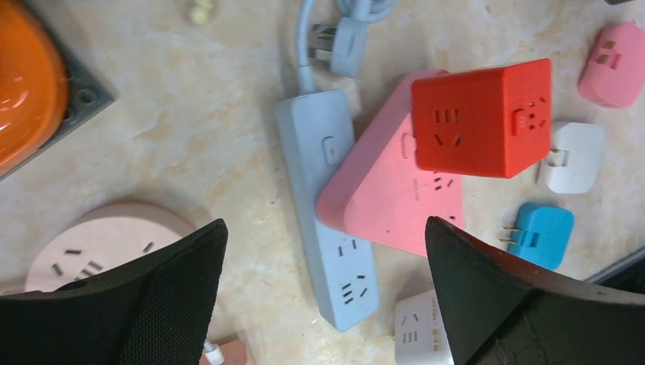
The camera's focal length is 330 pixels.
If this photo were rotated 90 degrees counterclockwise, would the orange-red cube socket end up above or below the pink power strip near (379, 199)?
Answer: Above
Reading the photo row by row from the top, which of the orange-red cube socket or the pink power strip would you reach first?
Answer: The orange-red cube socket
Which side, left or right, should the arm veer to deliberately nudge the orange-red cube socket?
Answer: Right
